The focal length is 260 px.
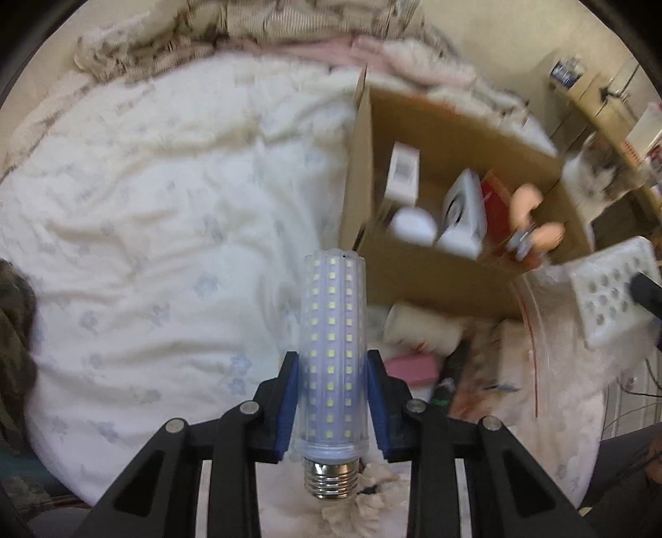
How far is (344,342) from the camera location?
4.36 inches

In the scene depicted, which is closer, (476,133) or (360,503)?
(360,503)

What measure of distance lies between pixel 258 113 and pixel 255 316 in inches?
11.45

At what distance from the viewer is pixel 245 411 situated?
7.3 centimetres

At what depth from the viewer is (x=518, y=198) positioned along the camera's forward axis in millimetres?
203

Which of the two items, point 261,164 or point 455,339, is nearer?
point 455,339

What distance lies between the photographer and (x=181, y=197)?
0.740ft

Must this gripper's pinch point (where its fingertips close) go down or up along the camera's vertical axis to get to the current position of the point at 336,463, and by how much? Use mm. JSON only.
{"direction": "down", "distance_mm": 36}

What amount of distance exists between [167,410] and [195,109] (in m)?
0.413

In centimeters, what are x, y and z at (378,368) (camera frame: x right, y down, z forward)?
(1.9, 3.2, 10.1)

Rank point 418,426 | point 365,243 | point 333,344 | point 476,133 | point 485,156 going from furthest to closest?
point 485,156 → point 476,133 → point 365,243 → point 333,344 → point 418,426

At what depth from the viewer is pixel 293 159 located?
0.833ft

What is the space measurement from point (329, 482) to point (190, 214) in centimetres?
24.8

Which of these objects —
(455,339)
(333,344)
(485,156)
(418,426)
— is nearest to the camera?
(418,426)

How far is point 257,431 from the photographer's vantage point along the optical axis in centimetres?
6.9

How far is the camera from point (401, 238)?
12.3 cm

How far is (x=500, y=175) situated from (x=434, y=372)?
0.835 feet

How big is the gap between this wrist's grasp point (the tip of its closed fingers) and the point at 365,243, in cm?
6.2

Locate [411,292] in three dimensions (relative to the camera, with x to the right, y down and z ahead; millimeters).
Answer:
(57, 1, 177)

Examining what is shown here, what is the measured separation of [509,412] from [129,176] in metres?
0.515

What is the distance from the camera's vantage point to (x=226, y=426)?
0.065 m

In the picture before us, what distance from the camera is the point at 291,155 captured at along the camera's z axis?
0.257 meters

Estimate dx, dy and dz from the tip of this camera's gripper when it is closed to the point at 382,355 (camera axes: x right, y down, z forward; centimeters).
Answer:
(3.9, 1.6, 6.3)

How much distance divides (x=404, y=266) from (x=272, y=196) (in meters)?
0.153

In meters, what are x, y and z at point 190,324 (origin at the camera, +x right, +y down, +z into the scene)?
(-0.111, 0.026, 0.176)

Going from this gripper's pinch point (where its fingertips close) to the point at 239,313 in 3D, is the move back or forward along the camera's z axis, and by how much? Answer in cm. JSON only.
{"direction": "forward", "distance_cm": 5.3}

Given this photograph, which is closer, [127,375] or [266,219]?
[127,375]
